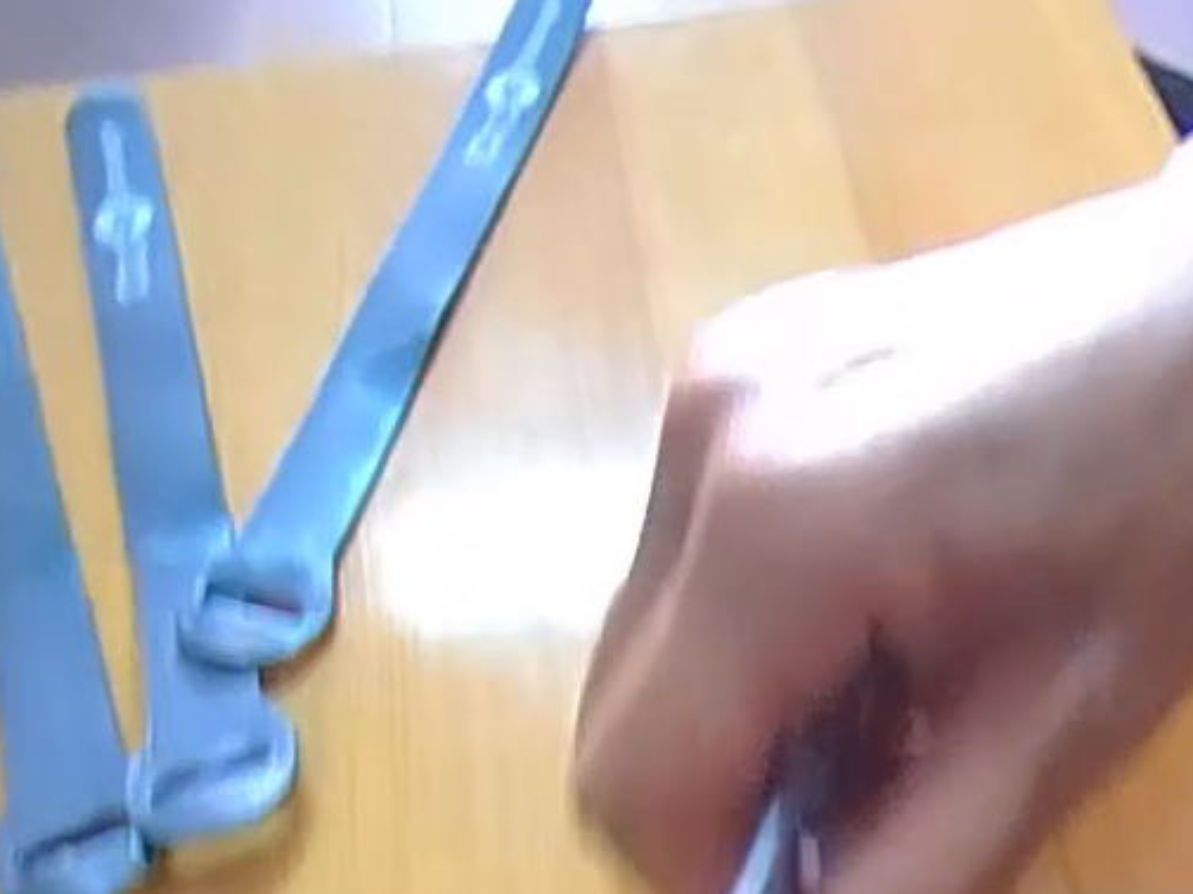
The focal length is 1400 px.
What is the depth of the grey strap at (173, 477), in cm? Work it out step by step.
Endpoints: (139, 96), (216, 838)
Real size ~ 14.8 cm
Apparent size = sqrt((216 - 139)**2 + (838 - 96)**2) = 746 px
Distance from the camera = focal length * real size / apparent size = 1400 * 14.8 / 746 = 27.8 cm
